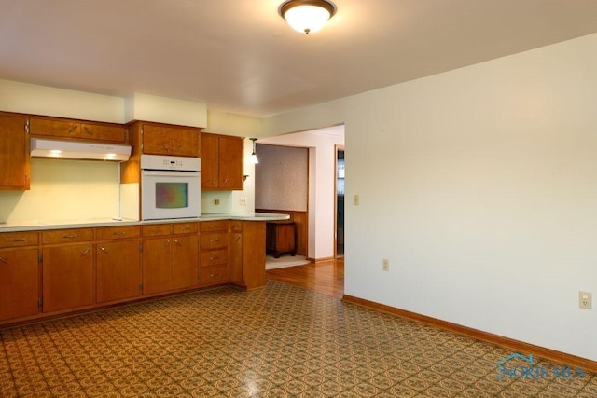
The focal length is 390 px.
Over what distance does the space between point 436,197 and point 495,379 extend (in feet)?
5.40

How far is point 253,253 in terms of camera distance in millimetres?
5004

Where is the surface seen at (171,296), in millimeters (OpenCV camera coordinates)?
(-1530, 1177, 4648)

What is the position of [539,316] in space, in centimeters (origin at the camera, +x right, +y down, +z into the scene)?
(188, 92, 302)

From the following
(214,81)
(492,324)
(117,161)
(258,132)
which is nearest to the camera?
(492,324)

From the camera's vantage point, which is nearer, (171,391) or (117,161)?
(171,391)

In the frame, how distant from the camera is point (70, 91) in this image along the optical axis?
429cm

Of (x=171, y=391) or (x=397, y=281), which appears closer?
(x=171, y=391)

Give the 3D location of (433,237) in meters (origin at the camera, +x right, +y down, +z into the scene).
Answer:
(1.30, 0.37, 3.72)

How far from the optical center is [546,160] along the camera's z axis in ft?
9.80

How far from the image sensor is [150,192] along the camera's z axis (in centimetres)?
445

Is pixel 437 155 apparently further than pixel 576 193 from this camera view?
Yes

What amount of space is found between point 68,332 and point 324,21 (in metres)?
3.39

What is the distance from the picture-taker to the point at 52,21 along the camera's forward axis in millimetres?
2555

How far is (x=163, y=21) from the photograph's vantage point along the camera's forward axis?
2.54 meters

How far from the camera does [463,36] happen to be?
278cm

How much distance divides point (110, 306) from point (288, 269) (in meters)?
2.82

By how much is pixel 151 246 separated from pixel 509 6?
4014 mm

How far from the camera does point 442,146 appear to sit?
3646 mm

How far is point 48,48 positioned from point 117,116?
5.41 ft

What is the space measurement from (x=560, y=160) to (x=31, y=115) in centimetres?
483

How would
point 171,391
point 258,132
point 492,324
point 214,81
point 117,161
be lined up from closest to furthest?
point 171,391
point 492,324
point 214,81
point 117,161
point 258,132

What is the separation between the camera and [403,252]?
397 cm
